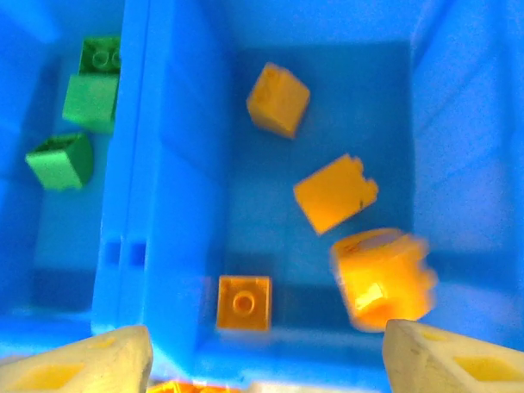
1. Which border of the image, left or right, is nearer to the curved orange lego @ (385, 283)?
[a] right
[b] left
a
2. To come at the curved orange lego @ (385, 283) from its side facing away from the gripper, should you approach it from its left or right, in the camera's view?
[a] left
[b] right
b
